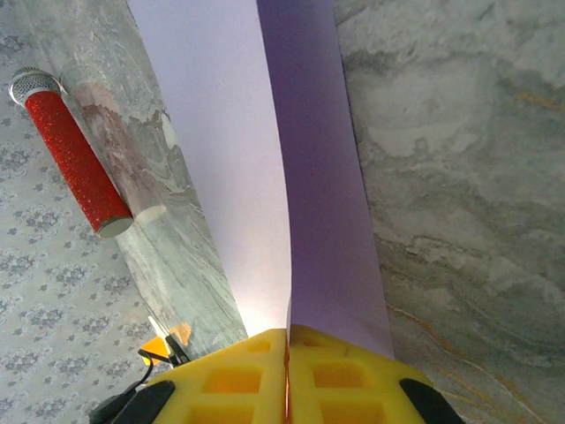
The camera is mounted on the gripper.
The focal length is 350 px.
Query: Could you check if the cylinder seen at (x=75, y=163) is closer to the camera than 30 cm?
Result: No.
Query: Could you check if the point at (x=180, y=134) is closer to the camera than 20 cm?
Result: Yes.
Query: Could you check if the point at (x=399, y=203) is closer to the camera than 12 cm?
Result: Yes.
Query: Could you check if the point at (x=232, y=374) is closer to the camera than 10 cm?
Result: Yes.
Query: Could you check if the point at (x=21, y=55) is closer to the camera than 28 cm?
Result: No.
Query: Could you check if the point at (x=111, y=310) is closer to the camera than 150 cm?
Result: Yes.
